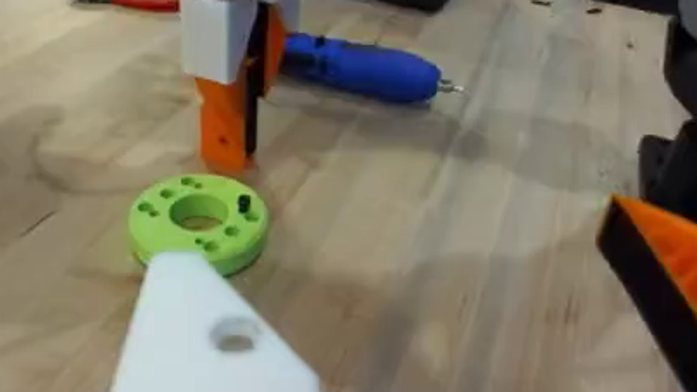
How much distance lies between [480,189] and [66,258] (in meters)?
0.305

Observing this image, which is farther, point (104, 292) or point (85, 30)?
point (85, 30)

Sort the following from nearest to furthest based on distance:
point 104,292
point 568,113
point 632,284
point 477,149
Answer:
point 632,284
point 104,292
point 477,149
point 568,113

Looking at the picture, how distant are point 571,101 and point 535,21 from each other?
214mm

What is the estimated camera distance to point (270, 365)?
126 millimetres

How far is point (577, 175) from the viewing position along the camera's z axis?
0.533m

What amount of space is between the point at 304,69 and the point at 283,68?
22 millimetres

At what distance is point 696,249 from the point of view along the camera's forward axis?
20.1 centimetres

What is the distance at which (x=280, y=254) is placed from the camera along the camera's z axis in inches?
16.18

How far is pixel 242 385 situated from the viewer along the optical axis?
0.120 meters

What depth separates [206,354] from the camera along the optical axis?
0.126 m

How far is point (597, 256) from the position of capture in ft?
1.481

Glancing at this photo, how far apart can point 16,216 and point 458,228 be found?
30.4cm

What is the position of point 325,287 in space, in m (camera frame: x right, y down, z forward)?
(-0.015, 0.057, 0.394)

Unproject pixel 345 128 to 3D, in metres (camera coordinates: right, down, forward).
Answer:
(-0.003, -0.059, 0.549)

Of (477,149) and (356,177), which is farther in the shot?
(477,149)

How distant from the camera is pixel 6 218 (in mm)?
405

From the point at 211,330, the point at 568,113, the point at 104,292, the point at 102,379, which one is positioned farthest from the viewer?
the point at 568,113

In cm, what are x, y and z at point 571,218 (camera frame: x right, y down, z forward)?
(16.7, 1.7, 48.3)

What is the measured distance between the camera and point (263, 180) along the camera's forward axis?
1.557ft

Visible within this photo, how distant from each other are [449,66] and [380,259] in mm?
325

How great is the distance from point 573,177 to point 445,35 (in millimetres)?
283

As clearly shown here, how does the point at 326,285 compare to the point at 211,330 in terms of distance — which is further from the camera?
the point at 326,285
